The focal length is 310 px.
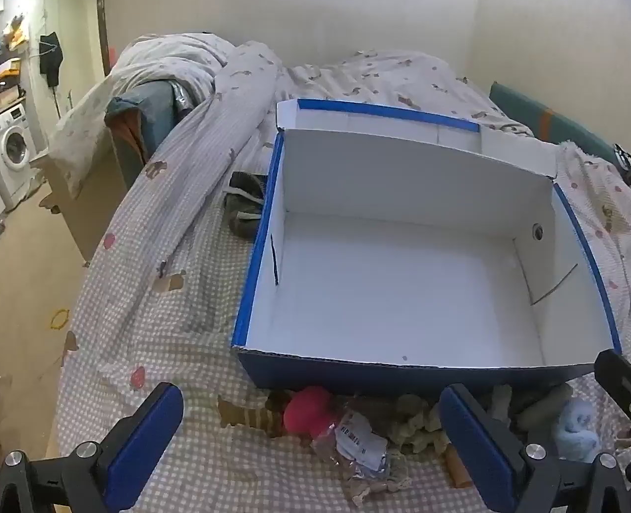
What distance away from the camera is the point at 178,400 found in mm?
94

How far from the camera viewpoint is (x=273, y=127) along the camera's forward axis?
75.4cm

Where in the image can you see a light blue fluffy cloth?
(575, 424)

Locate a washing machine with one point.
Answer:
[15, 149]

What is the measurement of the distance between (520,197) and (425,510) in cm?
36.1

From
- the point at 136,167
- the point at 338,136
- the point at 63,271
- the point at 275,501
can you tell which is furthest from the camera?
the point at 63,271

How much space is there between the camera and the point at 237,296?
33.6 cm

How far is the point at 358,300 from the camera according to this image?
1.045ft

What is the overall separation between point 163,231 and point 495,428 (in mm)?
421

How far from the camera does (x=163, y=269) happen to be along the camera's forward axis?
0.351 m

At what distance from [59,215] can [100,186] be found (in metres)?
1.267

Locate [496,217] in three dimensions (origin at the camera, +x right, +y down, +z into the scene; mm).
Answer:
(241, -59, 357)

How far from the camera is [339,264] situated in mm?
346

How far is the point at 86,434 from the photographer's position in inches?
7.71

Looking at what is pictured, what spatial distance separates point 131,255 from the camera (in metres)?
0.343

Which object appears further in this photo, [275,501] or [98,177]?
[98,177]

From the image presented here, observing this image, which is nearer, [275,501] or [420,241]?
[275,501]

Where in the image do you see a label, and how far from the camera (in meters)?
[357, 446], 0.196 meters

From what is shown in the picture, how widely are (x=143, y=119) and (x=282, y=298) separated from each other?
1.304 feet

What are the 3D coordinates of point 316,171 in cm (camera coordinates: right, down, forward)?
(0.1, -9.5, 33.2)
